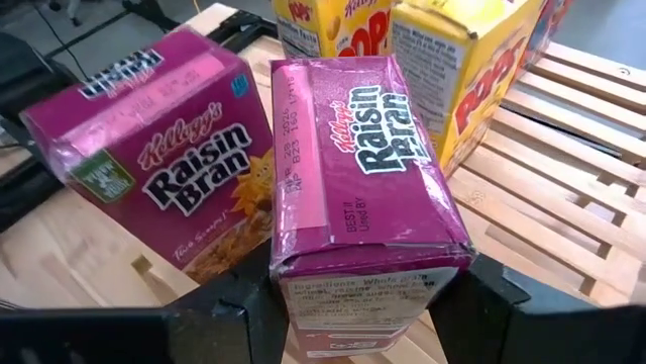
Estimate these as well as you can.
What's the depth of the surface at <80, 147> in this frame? 9.5cm.
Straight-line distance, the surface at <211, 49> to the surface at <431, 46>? 8.4cm.
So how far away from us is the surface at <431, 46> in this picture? 12.9cm.
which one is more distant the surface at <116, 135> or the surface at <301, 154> The surface at <116, 135>.
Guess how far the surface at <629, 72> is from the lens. 26.2cm.
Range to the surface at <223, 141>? 13.0cm.
